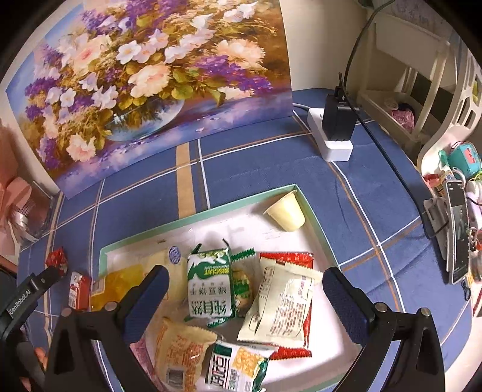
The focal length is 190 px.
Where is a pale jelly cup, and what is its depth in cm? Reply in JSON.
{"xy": [288, 211], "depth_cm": 19.6}
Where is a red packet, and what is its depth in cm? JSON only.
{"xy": [286, 258], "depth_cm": 19.6}
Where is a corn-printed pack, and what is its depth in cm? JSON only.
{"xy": [238, 368], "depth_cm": 12.7}
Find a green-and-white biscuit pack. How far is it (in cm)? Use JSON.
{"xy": [210, 285], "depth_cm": 15.4}
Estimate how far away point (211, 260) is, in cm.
16.3
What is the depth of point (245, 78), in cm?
25.7
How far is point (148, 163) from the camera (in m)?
0.318
